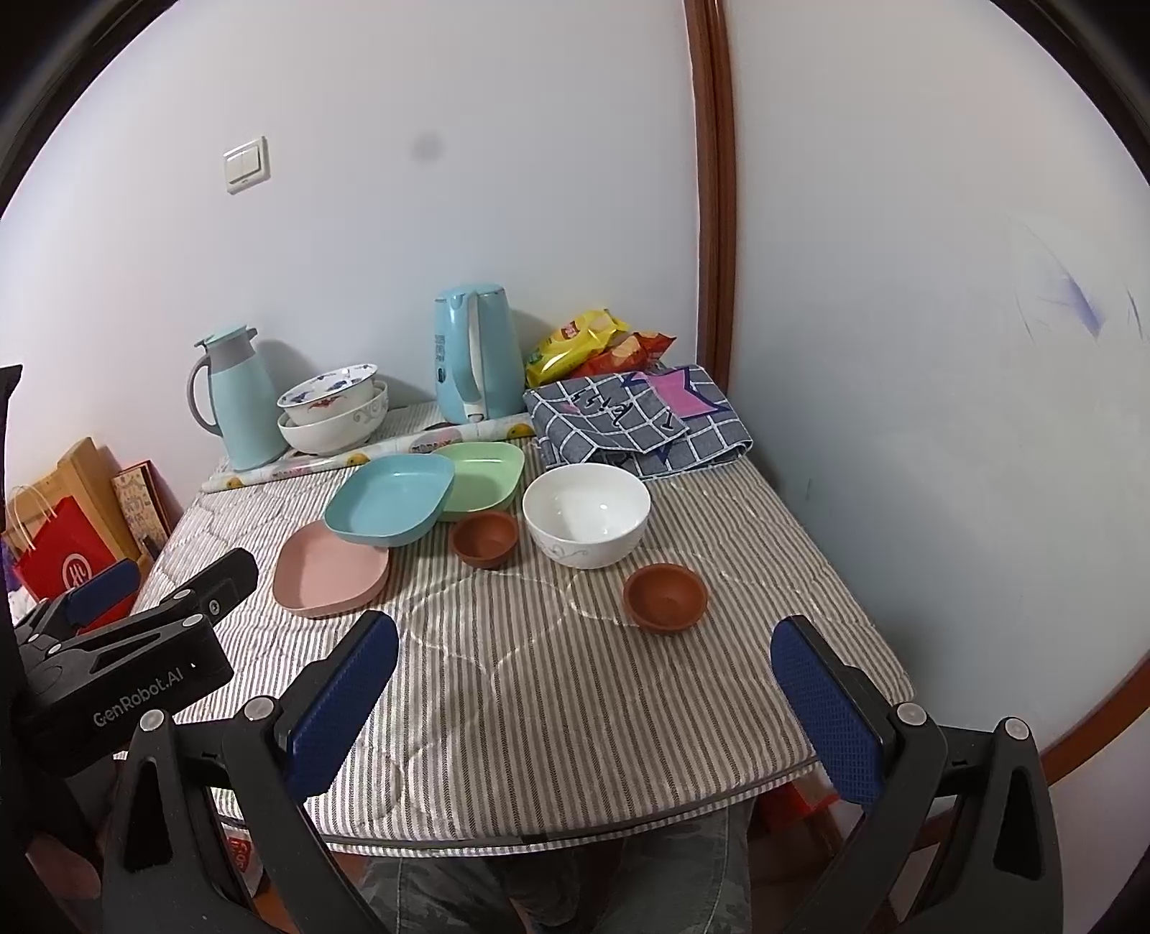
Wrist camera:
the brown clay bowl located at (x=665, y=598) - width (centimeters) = 7
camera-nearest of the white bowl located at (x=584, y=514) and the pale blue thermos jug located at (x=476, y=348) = white bowl
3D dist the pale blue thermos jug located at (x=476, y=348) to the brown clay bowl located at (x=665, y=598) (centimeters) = 42
